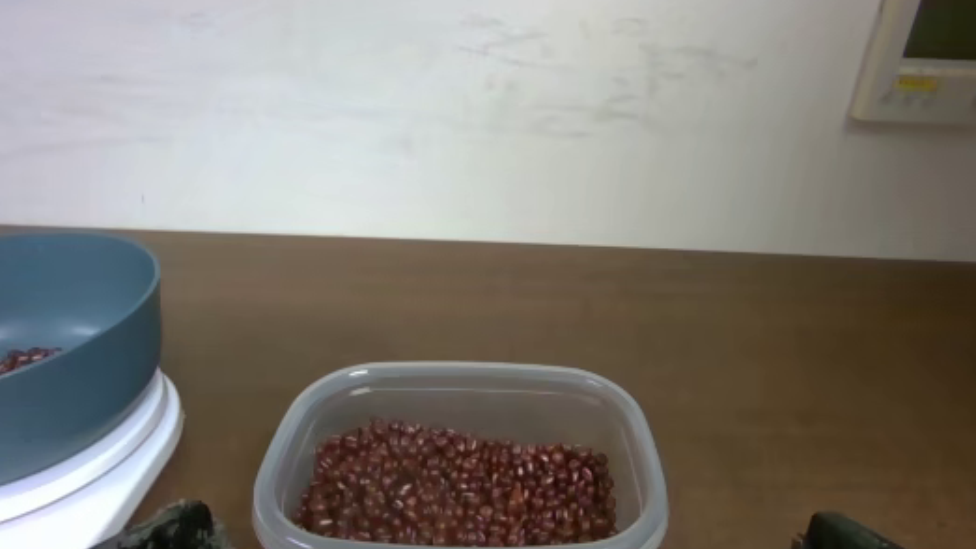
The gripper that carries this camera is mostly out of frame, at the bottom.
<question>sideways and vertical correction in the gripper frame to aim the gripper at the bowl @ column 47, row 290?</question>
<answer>27.6 centimeters to the left, 6.3 centimeters down</answer>
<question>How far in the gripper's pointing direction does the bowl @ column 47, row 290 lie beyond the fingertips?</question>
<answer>approximately 25.4 centimeters</answer>
